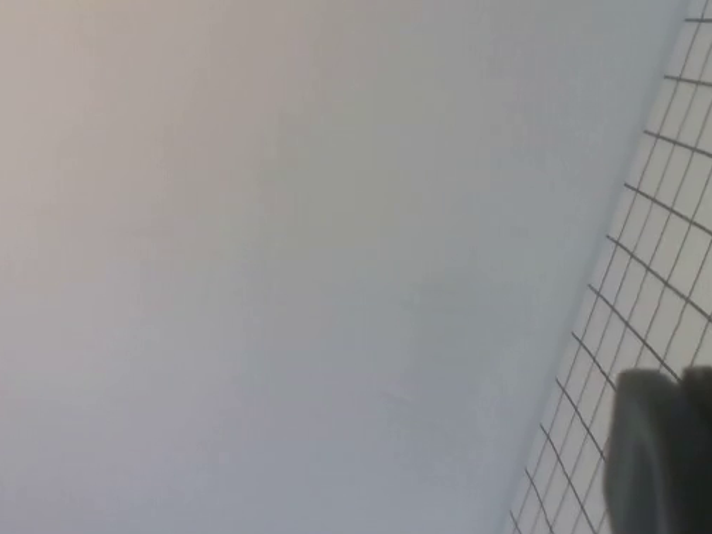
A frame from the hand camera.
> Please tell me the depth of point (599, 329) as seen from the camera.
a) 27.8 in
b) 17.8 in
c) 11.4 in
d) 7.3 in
a
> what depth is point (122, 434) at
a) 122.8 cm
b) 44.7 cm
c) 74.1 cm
c
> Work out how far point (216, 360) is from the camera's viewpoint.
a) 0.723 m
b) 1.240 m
a
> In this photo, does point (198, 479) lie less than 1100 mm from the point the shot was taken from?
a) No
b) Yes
b
